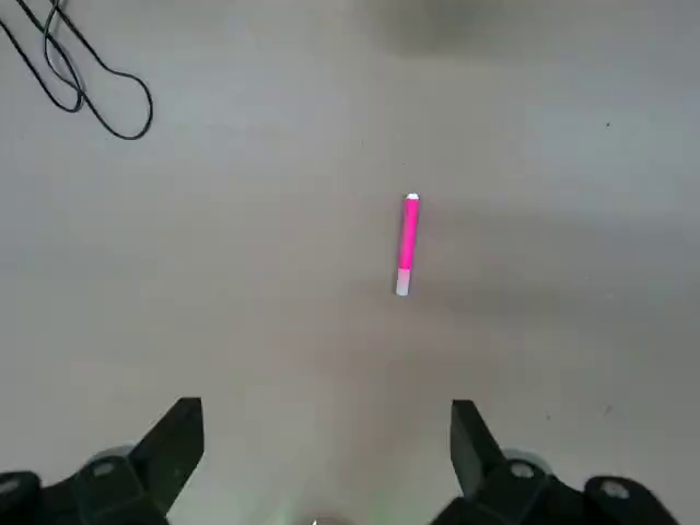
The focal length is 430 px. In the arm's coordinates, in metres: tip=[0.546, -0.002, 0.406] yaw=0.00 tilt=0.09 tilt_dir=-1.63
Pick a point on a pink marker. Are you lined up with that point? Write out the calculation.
Pink marker: pixel (411, 202)
Spot straight below the gripper: (352, 239)
Offset right in the picture ≈ 0.075 m
Offset up in the picture ≈ 0.048 m
Picture right, in the arm's axes = (cos(yaw), sin(yaw)) = (cos(0.00), sin(0.00)) = (1.000, 0.000)
Picture up, in the arm's axes = (-sin(yaw), cos(yaw)) = (0.000, 1.000)
Move = offset right × picture right + offset up × picture up = 0.075 × (1.000, 0.000) + 0.048 × (0.000, 1.000) = (0.075, 0.048) m
New position = tip + move = (0.546, -0.002) + (0.075, 0.048) = (0.621, 0.046) m
Distance to move = √(0.075² + 0.048²) = 0.089 m
Lined up (within 0.02 m)? 0.089 ≥ 0.02, so no
